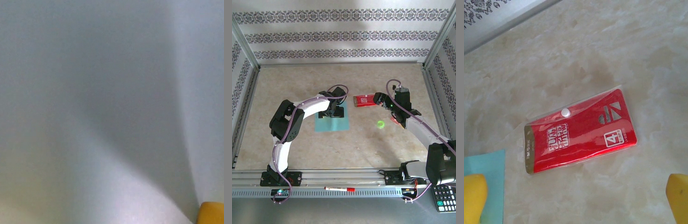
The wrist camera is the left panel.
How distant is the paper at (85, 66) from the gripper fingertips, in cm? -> approximately 5.5 cm
